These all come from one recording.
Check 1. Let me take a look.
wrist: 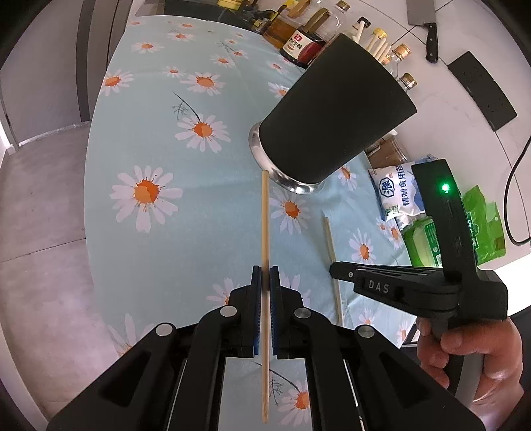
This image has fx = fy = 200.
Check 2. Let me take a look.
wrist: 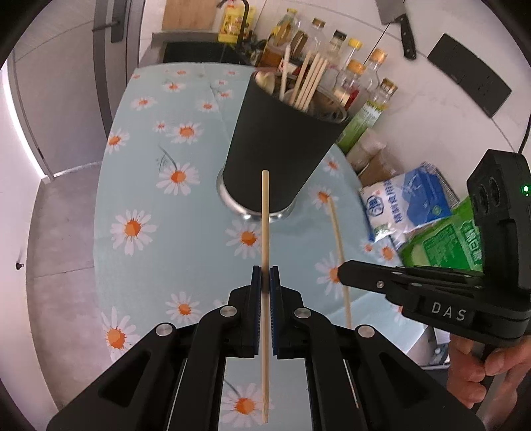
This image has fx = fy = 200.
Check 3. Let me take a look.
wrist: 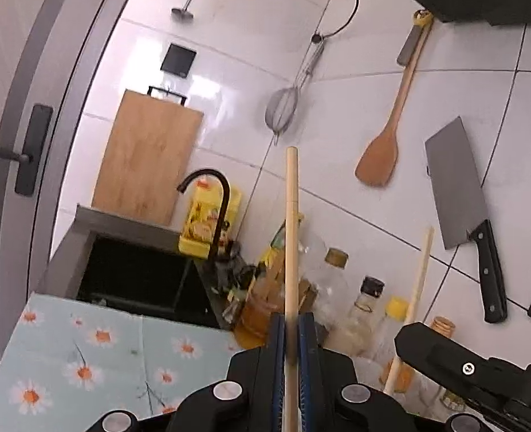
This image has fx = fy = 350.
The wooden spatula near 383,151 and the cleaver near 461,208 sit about twenty-two centimetres from each other.
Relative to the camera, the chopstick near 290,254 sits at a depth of thirteen centimetres.
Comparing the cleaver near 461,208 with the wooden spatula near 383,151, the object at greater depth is the wooden spatula.
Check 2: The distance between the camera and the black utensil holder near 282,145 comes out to seventeen centimetres.
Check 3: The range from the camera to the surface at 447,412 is thirty centimetres.
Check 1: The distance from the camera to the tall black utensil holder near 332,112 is fifteen centimetres.
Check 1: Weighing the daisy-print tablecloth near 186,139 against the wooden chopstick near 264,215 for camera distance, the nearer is the wooden chopstick.
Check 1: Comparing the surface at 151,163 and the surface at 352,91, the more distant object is the surface at 151,163.
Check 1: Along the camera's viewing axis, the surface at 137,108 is seventeen centimetres out.
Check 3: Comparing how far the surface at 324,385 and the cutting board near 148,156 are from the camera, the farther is the cutting board near 148,156.
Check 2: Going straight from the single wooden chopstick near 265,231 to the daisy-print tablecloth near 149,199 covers nineteen centimetres.
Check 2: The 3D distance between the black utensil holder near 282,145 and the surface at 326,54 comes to forty-three centimetres.
